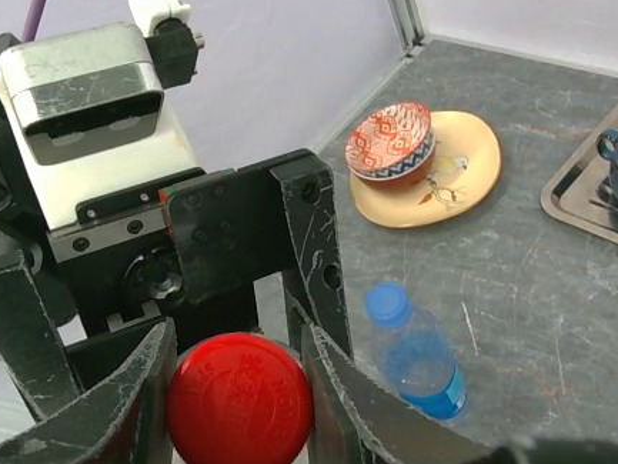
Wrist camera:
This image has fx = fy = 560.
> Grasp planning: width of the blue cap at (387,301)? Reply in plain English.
Measured across, the blue cap at (387,301) comes to 33 mm.
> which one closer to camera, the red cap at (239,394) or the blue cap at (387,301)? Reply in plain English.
Between the red cap at (239,394) and the blue cap at (387,301), the one closer to the camera is the red cap.
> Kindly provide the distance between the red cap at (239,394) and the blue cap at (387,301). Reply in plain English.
The direct distance between the red cap at (239,394) and the blue cap at (387,301) works out to 323 mm.
